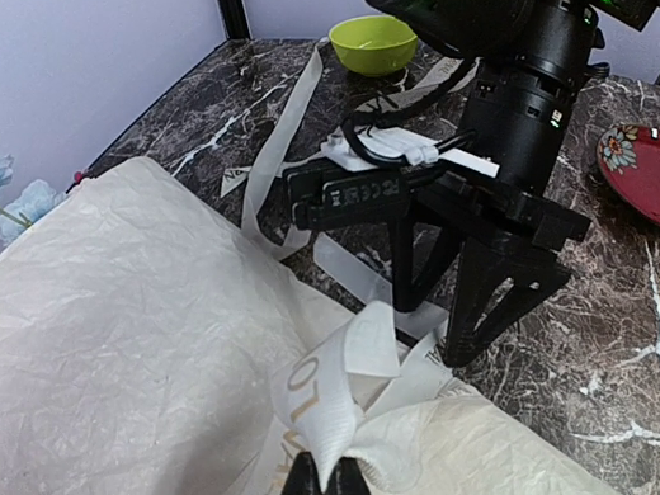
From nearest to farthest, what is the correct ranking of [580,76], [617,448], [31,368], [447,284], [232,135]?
[31,368]
[580,76]
[617,448]
[447,284]
[232,135]

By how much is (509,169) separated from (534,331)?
0.134 metres

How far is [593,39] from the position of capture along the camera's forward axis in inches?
7.03

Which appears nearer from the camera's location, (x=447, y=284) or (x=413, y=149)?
(x=413, y=149)

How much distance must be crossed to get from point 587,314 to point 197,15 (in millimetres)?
692

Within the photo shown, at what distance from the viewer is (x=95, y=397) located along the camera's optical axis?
0.159 meters

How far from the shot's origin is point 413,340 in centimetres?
27.7

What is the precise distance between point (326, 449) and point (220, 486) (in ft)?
0.401

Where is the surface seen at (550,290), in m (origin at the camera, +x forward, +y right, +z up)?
(0.203, 0.113, -0.022)

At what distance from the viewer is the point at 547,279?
197 millimetres

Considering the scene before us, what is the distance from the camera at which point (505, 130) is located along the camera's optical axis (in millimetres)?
188

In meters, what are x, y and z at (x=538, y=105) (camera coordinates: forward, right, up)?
(0.182, 0.099, 0.066)

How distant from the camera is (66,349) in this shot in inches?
6.36

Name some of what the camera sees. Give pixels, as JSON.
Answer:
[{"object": "ribbon", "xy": [358, 406]}, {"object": "lime-green bowl", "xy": [373, 45]}]

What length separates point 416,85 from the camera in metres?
0.480

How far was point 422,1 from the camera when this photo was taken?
0.147m

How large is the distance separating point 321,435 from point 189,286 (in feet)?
0.464

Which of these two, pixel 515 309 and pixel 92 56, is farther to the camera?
pixel 92 56
